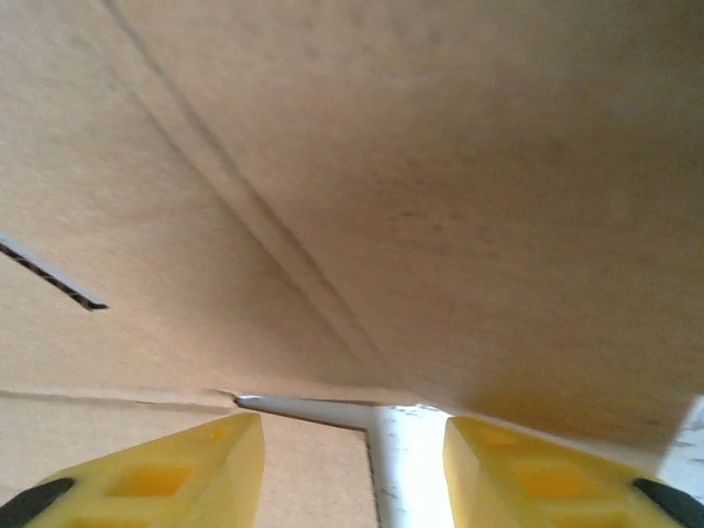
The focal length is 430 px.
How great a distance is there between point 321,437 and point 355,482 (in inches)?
0.59

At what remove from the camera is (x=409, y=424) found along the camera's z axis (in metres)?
0.109

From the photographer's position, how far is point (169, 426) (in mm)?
139

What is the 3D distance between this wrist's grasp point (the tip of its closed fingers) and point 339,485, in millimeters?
35

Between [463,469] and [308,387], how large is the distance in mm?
46

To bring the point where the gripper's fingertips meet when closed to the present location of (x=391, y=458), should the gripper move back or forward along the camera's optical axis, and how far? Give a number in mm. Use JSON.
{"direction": "forward", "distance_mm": 19}

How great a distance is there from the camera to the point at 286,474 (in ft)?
0.409

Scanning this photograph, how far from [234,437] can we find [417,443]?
0.051m

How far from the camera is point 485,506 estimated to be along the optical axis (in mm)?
66

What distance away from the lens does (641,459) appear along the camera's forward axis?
0.086m

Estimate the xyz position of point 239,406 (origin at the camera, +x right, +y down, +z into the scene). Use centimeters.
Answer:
(-3.3, 4.1, 12.8)

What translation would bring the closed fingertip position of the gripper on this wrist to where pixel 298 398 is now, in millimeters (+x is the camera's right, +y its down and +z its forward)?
(-15, 0, 26)

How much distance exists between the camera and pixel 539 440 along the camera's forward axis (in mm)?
75

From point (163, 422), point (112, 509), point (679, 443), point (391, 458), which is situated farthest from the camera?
point (163, 422)

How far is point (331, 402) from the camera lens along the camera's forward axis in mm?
117

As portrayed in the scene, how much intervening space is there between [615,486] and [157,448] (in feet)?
0.234

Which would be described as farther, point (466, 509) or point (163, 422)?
point (163, 422)

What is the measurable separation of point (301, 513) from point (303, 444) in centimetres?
2.5

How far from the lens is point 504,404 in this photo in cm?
8.9

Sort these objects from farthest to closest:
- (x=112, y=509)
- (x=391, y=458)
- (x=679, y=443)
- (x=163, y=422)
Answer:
(x=163, y=422), (x=391, y=458), (x=679, y=443), (x=112, y=509)

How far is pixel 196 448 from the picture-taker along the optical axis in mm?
73

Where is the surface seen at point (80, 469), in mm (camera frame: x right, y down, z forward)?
(-42, 31, 66)

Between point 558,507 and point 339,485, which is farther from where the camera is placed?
point 339,485

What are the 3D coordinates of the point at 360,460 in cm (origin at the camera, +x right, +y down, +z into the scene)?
(0.2, 5.1, 11.4)

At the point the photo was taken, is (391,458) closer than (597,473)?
No

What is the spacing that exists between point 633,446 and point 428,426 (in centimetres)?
4.3

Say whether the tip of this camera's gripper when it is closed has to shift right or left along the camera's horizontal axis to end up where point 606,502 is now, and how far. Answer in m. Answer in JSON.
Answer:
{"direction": "right", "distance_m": 0.034}
